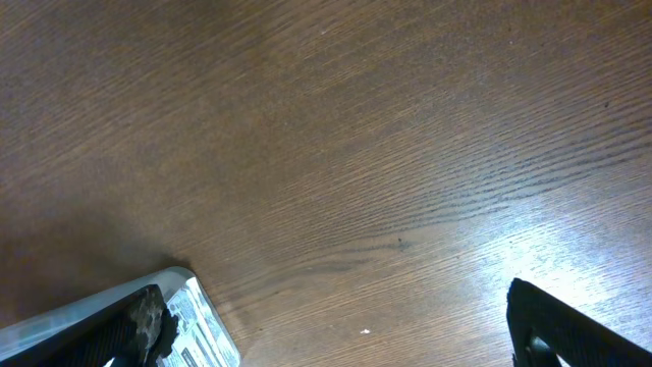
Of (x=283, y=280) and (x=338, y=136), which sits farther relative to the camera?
(x=283, y=280)

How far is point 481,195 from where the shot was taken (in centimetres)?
24.3

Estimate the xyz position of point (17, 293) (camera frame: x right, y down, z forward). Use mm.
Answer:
(-286, 104, 307)

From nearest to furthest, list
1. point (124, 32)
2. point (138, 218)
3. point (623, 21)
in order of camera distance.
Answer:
1. point (623, 21)
2. point (124, 32)
3. point (138, 218)

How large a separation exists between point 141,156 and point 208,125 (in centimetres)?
6.3

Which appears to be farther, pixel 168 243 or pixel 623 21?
pixel 168 243

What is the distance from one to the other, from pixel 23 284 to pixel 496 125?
0.428 meters

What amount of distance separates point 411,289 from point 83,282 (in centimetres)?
29.0

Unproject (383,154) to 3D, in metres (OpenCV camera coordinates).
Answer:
(0.044, -0.020, 0.243)

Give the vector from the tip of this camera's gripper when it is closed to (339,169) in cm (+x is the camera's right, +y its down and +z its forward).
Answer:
(1.3, -4.4, 15.4)

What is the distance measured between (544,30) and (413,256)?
0.180 meters

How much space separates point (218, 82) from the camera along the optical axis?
24.2 centimetres

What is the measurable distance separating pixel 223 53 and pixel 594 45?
249mm

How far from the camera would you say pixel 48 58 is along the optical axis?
0.250 meters

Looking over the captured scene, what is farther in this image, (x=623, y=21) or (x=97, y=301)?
(x=97, y=301)

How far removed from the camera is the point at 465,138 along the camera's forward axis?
0.235 metres

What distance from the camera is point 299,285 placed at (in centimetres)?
27.6

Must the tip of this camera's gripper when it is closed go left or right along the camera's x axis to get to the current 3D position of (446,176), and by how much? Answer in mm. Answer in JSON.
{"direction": "right", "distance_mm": 91}

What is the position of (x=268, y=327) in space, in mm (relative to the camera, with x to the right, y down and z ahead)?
(-48, 128, 289)

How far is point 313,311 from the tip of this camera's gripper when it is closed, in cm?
20.1

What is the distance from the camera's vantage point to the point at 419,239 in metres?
0.256

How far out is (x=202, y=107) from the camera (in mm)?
247

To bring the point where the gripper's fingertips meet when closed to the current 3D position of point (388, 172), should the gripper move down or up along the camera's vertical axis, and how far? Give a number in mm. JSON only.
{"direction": "up", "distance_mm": 42}

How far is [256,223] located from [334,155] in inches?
3.31

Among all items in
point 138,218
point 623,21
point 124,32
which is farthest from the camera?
point 138,218

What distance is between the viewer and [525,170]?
23.6cm

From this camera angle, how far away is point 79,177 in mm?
272
